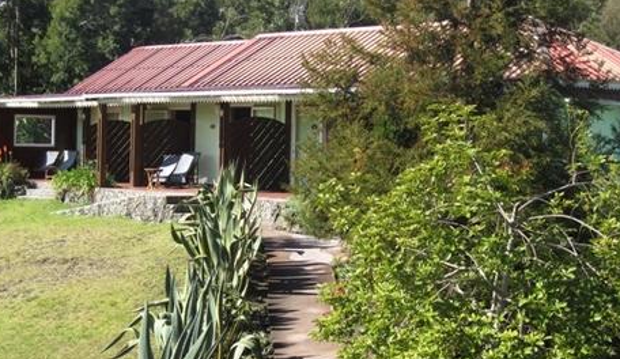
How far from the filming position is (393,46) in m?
10.1

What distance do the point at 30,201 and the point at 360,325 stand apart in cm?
1765

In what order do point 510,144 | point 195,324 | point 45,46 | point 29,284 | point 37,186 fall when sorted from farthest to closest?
point 45,46 > point 37,186 > point 29,284 > point 510,144 > point 195,324

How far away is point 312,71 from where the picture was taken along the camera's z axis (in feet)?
36.1

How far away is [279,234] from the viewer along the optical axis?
665 inches

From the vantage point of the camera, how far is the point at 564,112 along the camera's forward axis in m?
9.24

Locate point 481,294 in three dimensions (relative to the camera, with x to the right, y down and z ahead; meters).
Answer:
(1.19, 0.80, 6.29)

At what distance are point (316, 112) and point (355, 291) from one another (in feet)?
15.7

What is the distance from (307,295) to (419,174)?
5521 millimetres

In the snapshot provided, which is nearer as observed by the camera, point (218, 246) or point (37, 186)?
point (218, 246)

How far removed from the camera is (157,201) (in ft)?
61.8

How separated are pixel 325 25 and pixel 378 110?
36405 millimetres

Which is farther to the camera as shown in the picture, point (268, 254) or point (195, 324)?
point (268, 254)

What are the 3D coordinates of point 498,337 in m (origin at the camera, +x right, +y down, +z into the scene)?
(1.16, 0.97, 5.57)

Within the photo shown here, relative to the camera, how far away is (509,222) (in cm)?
598

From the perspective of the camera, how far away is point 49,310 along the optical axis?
11.8 meters

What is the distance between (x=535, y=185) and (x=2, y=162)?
856 inches

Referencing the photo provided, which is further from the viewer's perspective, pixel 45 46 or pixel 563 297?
pixel 45 46

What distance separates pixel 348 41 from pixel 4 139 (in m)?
20.6

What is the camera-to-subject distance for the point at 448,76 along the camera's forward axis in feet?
30.9

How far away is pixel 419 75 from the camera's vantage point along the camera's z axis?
9.41 meters

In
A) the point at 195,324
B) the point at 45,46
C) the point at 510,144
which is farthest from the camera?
the point at 45,46

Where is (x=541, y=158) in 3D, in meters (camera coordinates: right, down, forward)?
(2.24, -0.20, 8.80)
